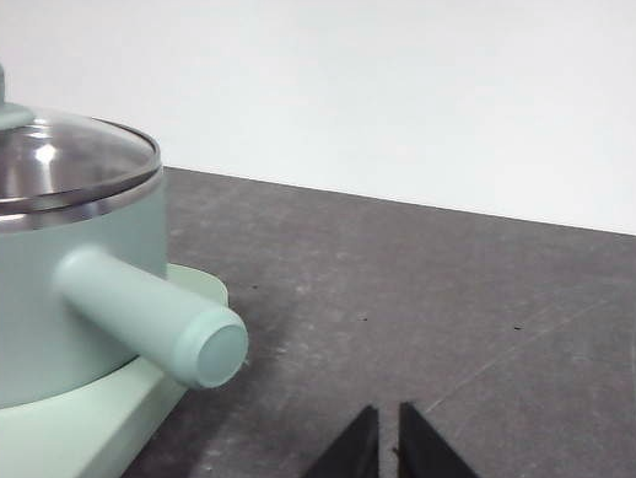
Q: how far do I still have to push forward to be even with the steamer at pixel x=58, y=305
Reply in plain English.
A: Something like 109 millimeters.
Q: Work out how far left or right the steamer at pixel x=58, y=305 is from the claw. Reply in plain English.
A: 137 millimeters left, approximately.
